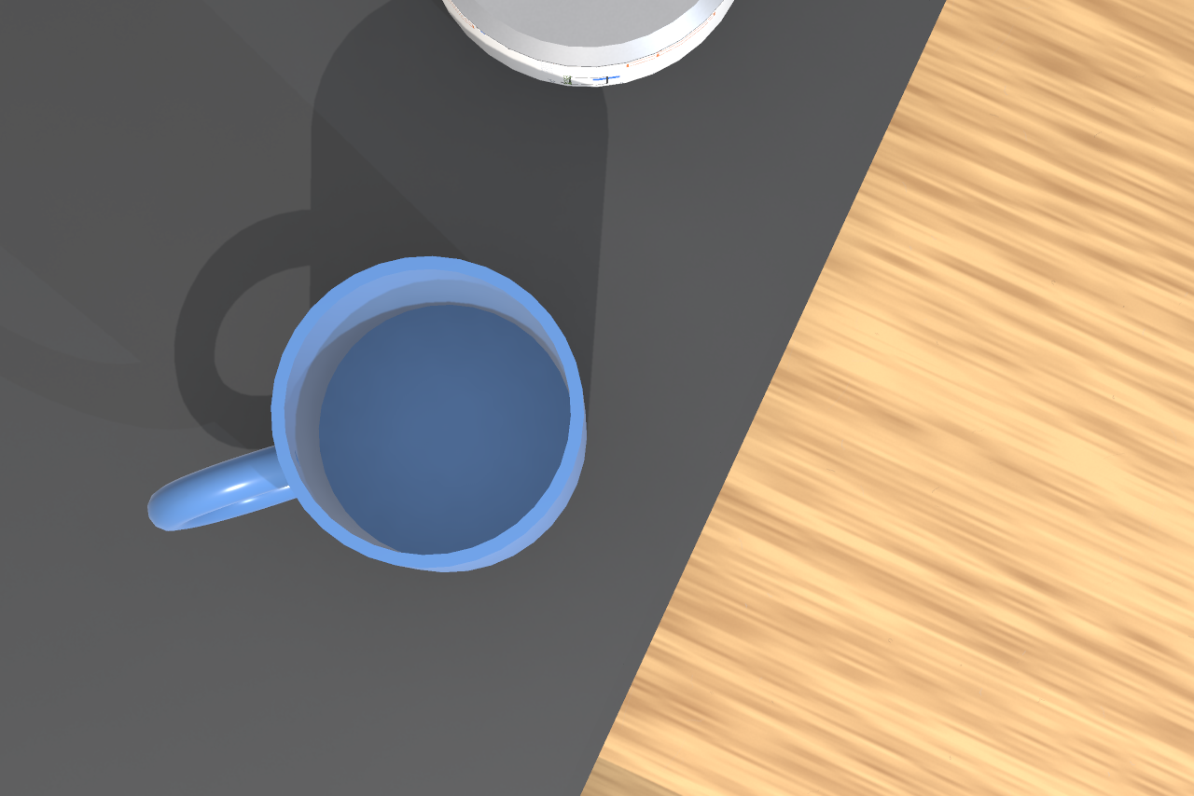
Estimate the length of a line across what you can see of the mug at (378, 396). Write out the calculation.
Real size ≈ 6.7 cm
Endpoints: (355, 550), (400, 259)
Size in pixels = √((400 − 355)² + (550 − 259)²) = 294 px
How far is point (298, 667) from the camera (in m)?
0.70
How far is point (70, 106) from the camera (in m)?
0.71
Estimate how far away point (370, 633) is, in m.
0.70
